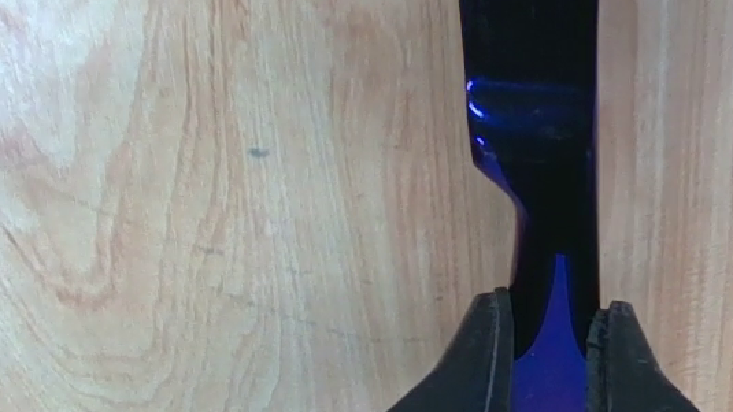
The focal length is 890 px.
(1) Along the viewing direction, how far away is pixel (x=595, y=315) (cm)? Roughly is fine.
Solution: Approximately 14cm
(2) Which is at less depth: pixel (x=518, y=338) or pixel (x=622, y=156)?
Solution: Pixel (x=518, y=338)
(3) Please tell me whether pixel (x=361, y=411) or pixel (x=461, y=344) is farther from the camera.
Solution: Pixel (x=361, y=411)
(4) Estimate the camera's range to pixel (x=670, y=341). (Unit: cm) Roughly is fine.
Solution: Approximately 20cm
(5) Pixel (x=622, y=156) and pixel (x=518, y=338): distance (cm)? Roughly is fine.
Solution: Approximately 5cm
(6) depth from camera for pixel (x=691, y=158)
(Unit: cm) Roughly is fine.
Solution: Approximately 18cm
